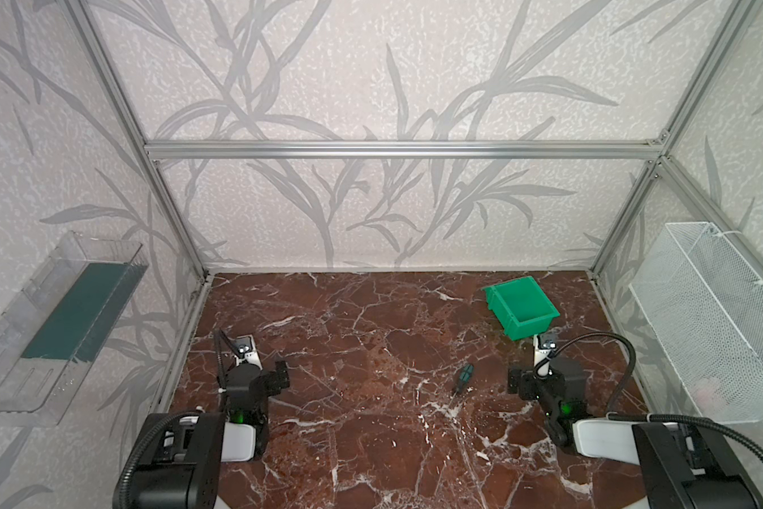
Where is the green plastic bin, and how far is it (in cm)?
(520, 307), 105.2 cm
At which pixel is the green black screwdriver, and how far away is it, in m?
(468, 373), 0.997 m
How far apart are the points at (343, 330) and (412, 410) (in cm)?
28.6
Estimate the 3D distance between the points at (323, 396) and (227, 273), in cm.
51.7
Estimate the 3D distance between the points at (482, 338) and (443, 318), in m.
0.116
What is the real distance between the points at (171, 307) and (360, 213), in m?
0.573
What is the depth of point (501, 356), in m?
1.052
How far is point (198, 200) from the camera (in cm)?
108.7
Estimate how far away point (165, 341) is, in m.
1.098
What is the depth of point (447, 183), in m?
1.063
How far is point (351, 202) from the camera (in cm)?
110.4
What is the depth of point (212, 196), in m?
1.076
